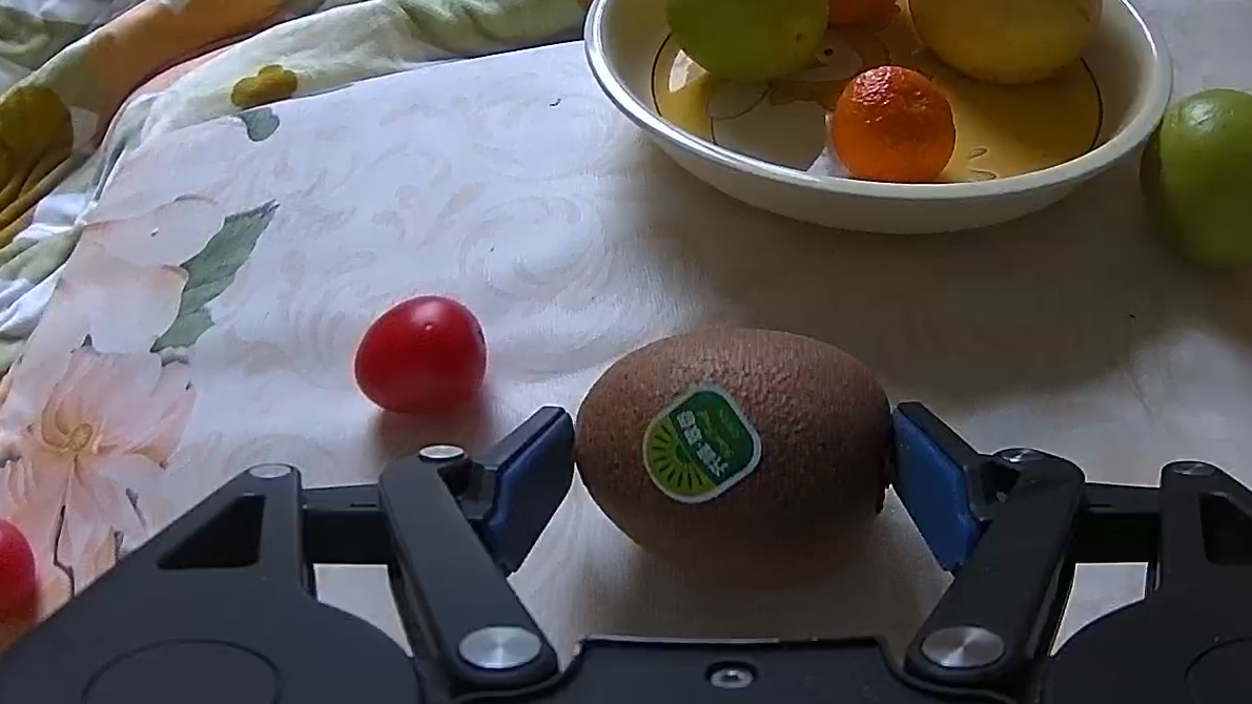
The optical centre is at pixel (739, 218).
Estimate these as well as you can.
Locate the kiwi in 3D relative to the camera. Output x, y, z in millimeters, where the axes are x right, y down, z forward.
[5, 43, 122]

